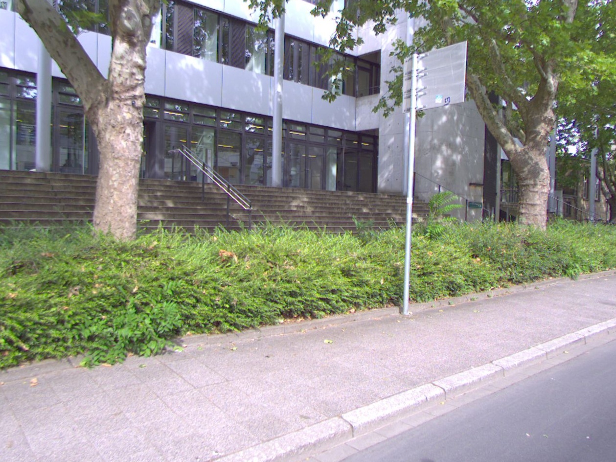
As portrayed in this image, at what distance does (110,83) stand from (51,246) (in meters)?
1.66

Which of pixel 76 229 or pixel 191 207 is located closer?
pixel 76 229

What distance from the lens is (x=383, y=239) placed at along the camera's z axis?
863 cm

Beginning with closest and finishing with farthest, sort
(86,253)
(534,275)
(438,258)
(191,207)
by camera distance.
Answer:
(86,253)
(438,258)
(534,275)
(191,207)

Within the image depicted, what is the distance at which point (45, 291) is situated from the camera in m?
4.14

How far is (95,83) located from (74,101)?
19196 millimetres

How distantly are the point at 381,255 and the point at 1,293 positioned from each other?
5.11 m

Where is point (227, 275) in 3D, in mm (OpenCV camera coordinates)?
(-904, 485, 5434)

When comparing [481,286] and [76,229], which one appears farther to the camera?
[481,286]

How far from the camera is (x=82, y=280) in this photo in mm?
4269

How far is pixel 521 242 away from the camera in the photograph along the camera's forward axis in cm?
1017

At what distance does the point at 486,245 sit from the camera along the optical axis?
9261 mm

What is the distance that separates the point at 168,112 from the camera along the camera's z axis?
74.3ft

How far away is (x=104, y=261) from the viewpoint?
15.1ft

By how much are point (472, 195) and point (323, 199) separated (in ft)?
32.8

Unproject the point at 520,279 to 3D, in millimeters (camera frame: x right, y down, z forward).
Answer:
(4133, 914, 9657)

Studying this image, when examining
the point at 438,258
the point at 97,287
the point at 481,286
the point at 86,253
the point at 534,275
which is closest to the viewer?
the point at 97,287

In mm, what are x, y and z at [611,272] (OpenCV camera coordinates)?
(7682, 1016, 12610)

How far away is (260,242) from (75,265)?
250cm

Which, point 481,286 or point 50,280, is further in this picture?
point 481,286

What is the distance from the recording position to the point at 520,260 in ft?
31.4

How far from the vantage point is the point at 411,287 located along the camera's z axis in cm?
718

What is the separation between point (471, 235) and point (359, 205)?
8.21 metres
